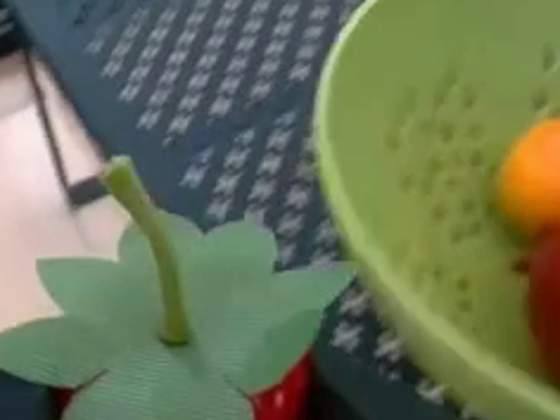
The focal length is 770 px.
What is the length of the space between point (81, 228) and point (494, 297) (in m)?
0.277

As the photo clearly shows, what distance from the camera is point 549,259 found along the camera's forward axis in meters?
0.182

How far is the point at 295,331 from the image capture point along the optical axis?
0.095 meters

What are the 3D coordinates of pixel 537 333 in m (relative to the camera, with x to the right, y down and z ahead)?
(0.055, 0.027, 0.185)

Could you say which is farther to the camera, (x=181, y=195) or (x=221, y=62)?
(x=221, y=62)

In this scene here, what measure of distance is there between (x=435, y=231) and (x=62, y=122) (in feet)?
1.080

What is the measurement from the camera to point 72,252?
0.418 m

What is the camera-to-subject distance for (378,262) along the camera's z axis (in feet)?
0.463

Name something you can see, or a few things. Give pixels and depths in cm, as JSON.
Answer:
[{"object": "strawberry", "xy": [169, 385], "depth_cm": 8.8}, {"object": "green colander", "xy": [492, 243], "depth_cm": 21.5}]

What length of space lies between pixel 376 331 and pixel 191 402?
0.440 feet

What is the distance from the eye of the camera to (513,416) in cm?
13.2

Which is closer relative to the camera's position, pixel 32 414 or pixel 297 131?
pixel 32 414

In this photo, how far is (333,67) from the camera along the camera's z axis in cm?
17.3

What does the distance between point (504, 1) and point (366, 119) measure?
0.054 meters

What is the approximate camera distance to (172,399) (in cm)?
8.7

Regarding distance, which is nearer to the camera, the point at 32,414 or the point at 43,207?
the point at 32,414

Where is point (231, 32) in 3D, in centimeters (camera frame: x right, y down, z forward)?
(-1.9, -6.7, 29.6)

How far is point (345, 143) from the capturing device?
0.568 ft
